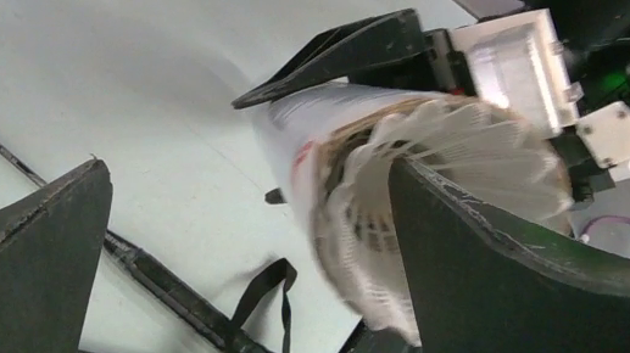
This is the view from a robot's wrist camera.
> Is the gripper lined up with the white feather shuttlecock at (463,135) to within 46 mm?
no
